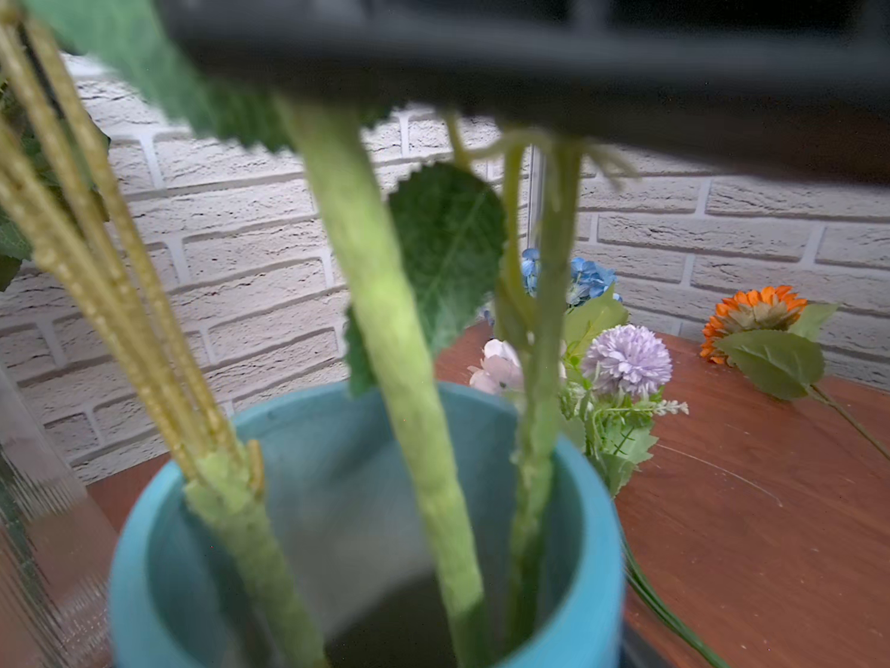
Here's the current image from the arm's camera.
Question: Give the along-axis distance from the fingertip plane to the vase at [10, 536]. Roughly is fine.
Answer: 10 cm

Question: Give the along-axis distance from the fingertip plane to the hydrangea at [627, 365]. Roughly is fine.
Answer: 25 cm

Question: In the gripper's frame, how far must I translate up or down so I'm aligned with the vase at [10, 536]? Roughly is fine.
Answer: Down 9 cm

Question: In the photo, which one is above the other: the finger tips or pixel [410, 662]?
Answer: The finger tips

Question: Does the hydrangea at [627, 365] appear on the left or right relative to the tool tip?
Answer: Right

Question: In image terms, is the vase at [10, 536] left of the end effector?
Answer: Yes

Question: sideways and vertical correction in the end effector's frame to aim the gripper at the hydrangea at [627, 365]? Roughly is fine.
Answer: Right 20 cm, down 6 cm

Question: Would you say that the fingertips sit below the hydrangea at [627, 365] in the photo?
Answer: Yes

